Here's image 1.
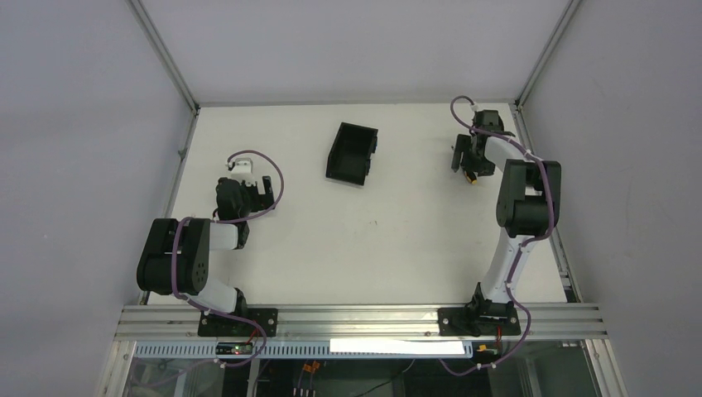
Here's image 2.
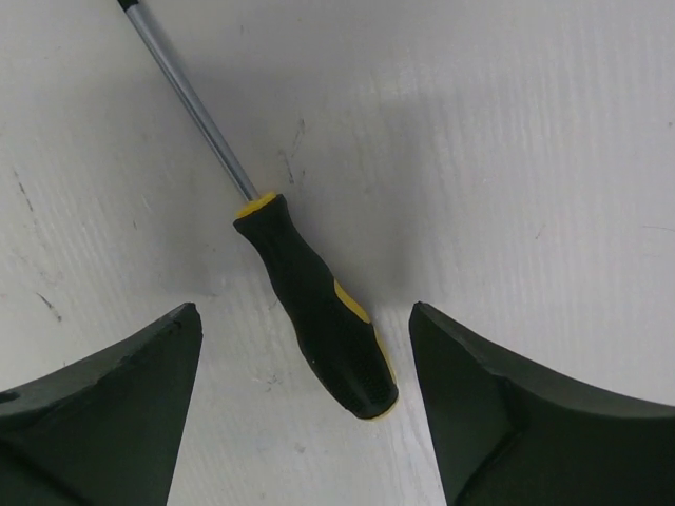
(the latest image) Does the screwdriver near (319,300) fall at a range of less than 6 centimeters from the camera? no
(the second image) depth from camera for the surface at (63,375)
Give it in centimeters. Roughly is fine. around 8 centimeters
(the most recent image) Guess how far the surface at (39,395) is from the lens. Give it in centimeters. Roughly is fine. around 7 centimeters
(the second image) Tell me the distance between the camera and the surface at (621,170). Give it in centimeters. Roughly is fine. around 15 centimeters
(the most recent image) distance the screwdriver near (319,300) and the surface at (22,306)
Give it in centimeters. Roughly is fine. around 11 centimeters
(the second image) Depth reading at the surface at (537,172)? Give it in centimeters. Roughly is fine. around 15 centimeters
